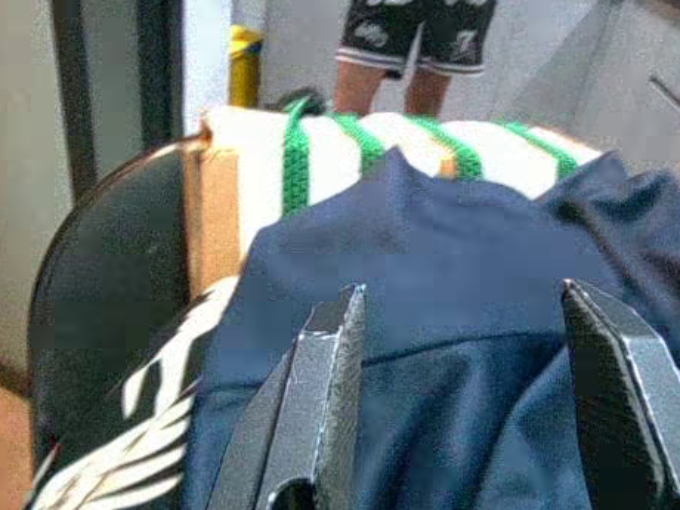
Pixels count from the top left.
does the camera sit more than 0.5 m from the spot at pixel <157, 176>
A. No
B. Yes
A. No
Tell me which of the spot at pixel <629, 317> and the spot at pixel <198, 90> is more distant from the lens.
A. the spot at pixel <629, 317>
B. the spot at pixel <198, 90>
B. the spot at pixel <198, 90>
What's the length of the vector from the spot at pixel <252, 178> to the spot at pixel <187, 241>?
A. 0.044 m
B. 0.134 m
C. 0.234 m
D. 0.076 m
D. 0.076 m
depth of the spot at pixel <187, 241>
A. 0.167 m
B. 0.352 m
B. 0.352 m
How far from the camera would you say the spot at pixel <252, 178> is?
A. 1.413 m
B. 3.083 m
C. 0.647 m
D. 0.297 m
D. 0.297 m
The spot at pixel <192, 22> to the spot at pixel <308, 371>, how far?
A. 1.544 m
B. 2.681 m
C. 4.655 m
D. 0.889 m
D. 0.889 m
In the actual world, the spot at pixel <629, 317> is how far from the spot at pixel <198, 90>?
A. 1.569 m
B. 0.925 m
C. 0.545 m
B. 0.925 m
